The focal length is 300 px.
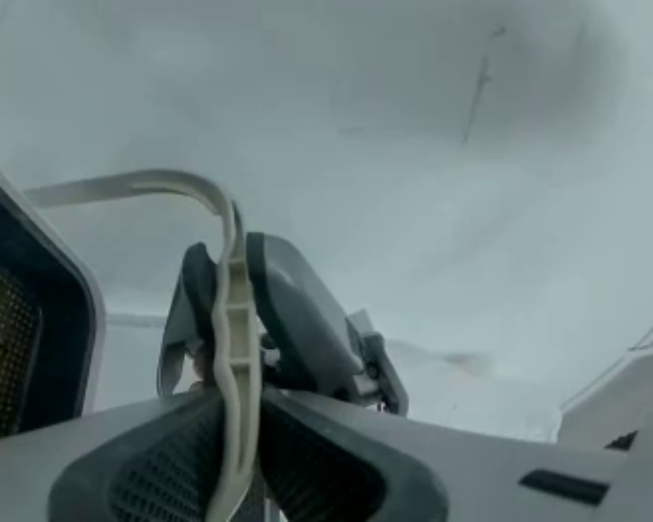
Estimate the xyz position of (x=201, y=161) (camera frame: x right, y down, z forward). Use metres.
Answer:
(-0.131, -0.110, 0.294)

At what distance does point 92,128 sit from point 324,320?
32.3 centimetres

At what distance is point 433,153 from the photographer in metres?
0.338

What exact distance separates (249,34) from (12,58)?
264 millimetres

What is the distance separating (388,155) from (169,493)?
34.1 centimetres

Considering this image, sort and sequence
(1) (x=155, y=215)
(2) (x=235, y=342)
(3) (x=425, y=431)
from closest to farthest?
(3) (x=425, y=431) → (2) (x=235, y=342) → (1) (x=155, y=215)

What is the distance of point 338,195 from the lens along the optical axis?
353 millimetres

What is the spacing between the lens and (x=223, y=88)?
250mm

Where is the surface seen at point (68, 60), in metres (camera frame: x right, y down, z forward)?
(-0.242, -0.207, 0.188)

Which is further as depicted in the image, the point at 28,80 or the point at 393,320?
the point at 393,320

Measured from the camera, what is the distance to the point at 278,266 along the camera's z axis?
0.111m

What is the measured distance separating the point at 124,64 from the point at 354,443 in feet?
1.104

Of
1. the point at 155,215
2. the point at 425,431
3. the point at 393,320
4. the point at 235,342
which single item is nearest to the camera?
the point at 425,431

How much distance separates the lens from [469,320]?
56.8 cm

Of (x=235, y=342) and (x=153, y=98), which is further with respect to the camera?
(x=153, y=98)

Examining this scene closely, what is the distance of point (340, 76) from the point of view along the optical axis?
26.5cm

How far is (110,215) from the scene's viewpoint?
313mm

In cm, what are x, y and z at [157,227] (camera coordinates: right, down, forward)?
(-21.2, -4.3, 33.7)

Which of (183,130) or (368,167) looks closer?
(183,130)

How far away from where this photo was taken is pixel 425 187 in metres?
0.366

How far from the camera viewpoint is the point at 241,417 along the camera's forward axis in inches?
3.85

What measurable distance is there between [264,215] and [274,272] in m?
0.254

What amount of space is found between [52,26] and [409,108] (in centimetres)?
37.4
